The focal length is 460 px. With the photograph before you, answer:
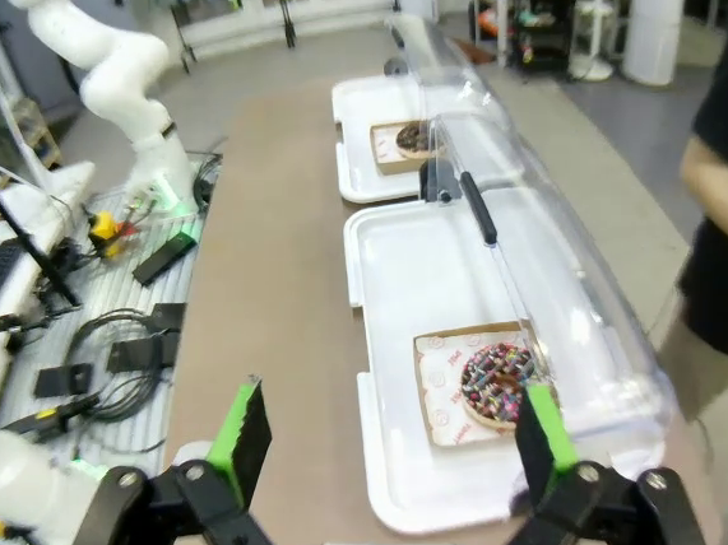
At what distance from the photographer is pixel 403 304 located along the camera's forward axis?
0.577 meters

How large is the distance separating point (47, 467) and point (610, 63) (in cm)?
405.9

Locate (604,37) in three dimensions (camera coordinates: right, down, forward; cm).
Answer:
(187.0, -183.5, 293.9)

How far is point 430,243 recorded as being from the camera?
64.2 cm

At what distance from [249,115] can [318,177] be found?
0.354m

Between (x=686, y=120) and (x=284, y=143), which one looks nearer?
(x=284, y=143)

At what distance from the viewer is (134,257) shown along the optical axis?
3.149ft

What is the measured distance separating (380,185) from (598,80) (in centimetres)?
303.4

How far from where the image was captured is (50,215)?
3.448 ft

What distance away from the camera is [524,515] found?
38.0 centimetres

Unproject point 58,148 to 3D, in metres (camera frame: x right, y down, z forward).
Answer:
(-2.551, -1.028, 3.171)

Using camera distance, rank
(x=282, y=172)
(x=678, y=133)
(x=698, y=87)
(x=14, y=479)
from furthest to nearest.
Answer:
(x=698, y=87) → (x=678, y=133) → (x=282, y=172) → (x=14, y=479)

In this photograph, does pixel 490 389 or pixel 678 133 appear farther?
pixel 678 133

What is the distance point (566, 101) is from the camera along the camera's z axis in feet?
8.940

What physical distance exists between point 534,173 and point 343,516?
0.425 meters

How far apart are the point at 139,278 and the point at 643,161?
2511 millimetres

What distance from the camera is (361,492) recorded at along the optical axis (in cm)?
42.9

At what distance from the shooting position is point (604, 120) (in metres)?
2.519

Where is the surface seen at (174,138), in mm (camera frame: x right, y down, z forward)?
(-444, -312, 987)

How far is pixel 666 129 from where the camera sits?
242.0 cm

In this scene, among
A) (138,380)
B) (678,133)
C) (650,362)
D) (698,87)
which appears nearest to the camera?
(650,362)

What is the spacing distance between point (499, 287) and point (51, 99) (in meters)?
5.191
